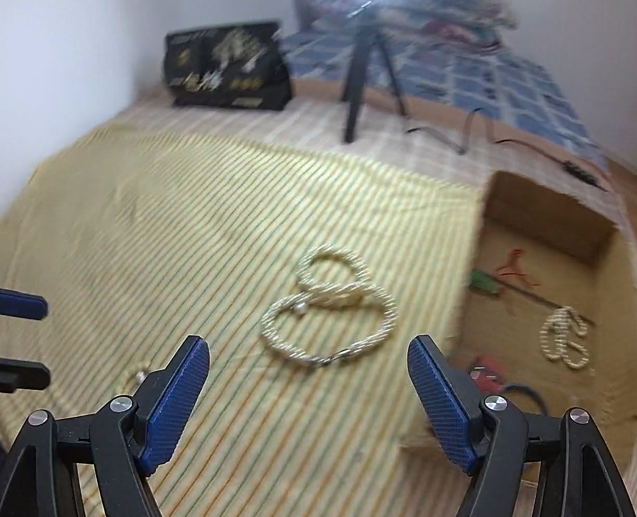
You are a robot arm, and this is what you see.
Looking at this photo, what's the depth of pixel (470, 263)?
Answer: 0.199 meters.
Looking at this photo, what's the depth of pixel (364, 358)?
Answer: 0.222 meters.
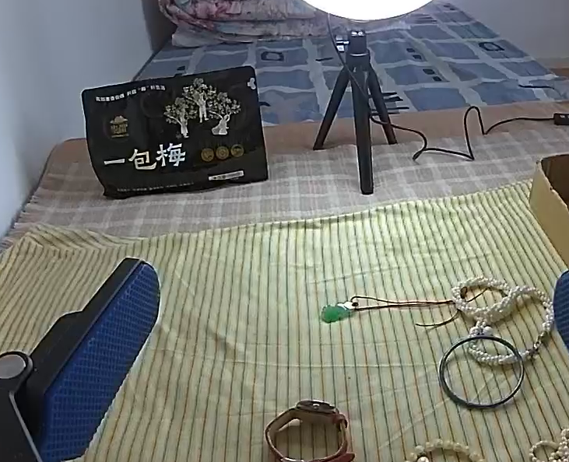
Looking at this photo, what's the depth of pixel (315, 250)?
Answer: 0.514 meters.
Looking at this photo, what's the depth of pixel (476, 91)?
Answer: 0.859 meters.
